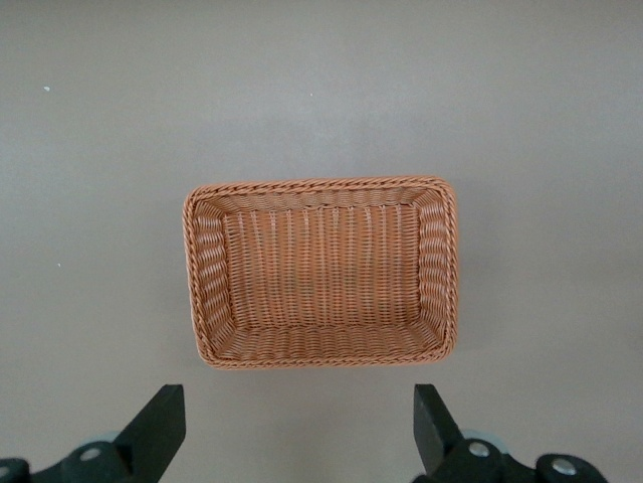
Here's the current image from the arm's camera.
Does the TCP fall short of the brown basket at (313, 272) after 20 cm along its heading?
Yes

